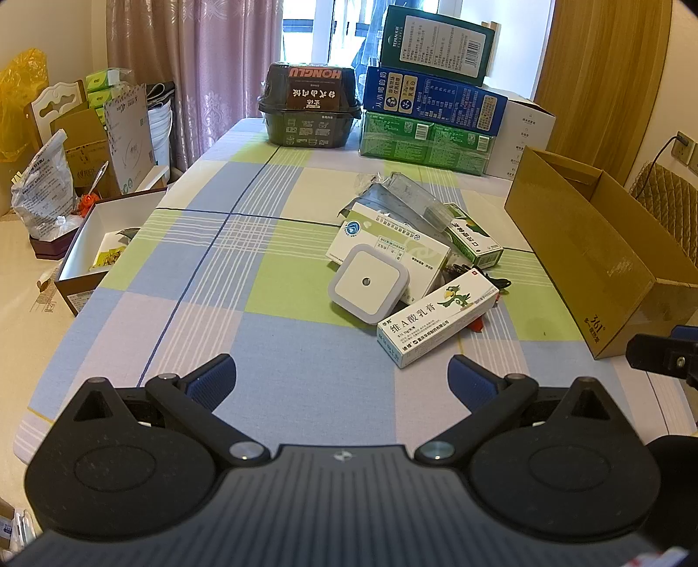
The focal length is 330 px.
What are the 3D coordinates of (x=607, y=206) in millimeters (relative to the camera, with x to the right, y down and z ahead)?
(508, -137, 460)

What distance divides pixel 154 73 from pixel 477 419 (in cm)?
194.7

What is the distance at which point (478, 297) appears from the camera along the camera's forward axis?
0.29m

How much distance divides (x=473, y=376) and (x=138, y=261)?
38.4cm

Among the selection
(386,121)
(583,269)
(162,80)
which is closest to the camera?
(583,269)

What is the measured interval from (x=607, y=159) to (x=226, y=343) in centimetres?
114.9

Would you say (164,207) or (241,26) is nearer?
(164,207)

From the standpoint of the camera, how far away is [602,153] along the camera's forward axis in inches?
28.45

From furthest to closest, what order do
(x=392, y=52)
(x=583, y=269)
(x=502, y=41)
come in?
1. (x=502, y=41)
2. (x=392, y=52)
3. (x=583, y=269)

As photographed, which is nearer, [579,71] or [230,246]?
[230,246]

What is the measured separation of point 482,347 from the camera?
0.998ft

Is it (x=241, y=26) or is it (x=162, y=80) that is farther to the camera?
(x=162, y=80)

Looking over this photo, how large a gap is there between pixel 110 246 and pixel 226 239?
604mm

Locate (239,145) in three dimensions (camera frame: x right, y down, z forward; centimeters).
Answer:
(-21.3, -27.5, 61.0)

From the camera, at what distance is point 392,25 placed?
17.29 inches

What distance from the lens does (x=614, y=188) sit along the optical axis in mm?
433

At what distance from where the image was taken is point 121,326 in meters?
0.27

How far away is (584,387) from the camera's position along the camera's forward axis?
0.238 ft

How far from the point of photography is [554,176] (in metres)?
0.38

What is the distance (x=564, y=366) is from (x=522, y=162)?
1.135 ft

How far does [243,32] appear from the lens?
1.16 m

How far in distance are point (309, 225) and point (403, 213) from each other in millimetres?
128

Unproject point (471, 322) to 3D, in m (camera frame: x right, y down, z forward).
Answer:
(0.128, 0.044, 0.303)
